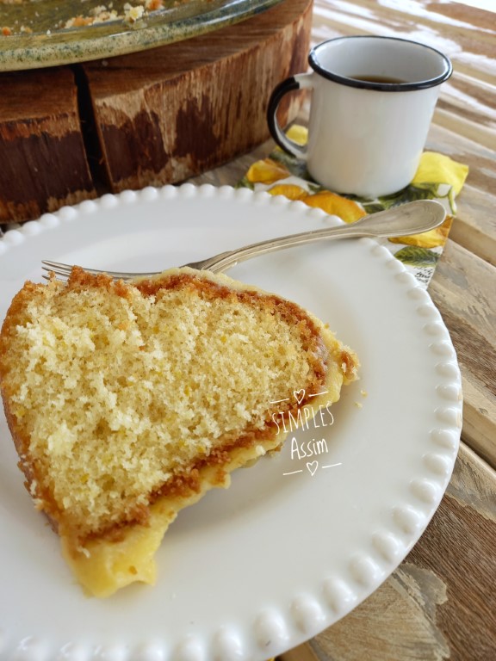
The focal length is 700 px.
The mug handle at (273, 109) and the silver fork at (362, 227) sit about 10.0 centimeters from each other.
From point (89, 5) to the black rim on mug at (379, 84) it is 20.1 centimeters.
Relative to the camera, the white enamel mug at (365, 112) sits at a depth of 35.5 centimeters.
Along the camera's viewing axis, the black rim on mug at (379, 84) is 34.5 centimeters out.
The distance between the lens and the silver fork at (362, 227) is 33.5 centimeters.
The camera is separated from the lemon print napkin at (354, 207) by 37.7 centimeters.
